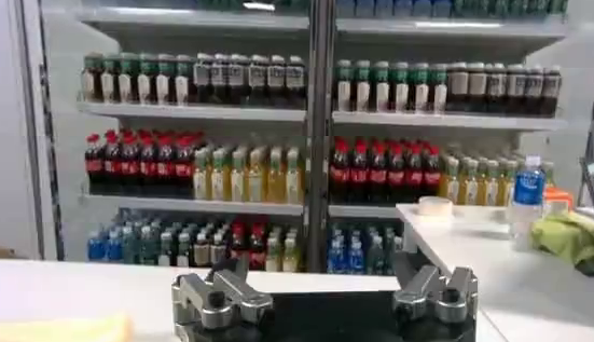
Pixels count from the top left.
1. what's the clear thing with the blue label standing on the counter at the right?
a plastic water bottle
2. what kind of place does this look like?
it looks like a shop or a mock store with shelves of bottled drinks behind white counters.
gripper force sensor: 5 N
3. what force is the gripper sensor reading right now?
the gripper force sensor reads 5 N.
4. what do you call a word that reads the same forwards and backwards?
a palindrome
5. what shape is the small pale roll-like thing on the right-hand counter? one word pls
round
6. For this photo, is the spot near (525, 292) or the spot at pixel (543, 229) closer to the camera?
spot near (525, 292)
